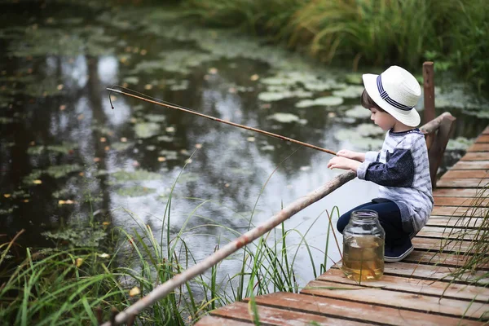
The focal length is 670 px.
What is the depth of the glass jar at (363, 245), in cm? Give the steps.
Opposite edges: (364, 209), (362, 281)
Real size ≈ 32.6 cm
Size in pixels = √((364 - 362)² + (281 - 209)²) = 72 px
Depth = focal length × real size / size in pixels = 670 × 32.6 / 72 = 303.4 cm
